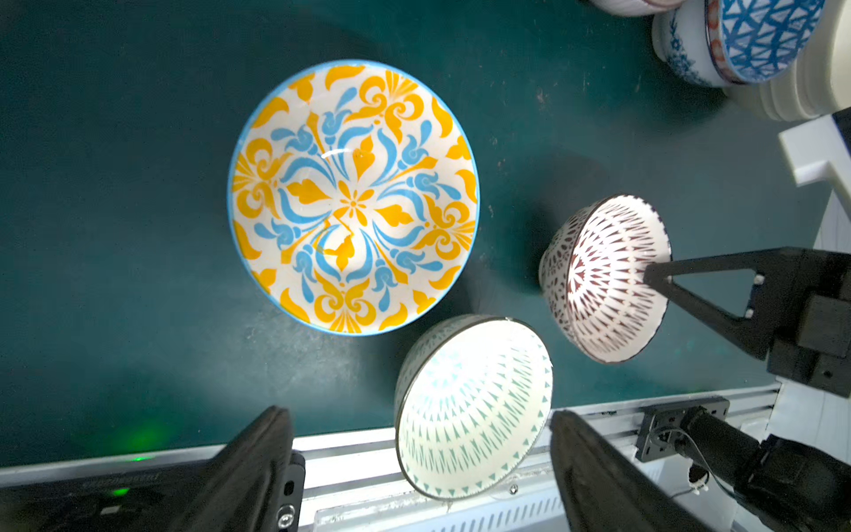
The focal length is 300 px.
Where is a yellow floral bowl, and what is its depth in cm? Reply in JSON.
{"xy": [353, 181], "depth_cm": 17.7}
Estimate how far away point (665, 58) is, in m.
0.25
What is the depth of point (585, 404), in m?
0.32
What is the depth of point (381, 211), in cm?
18.6
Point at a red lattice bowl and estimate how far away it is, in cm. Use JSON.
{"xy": [607, 309], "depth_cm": 25.0}
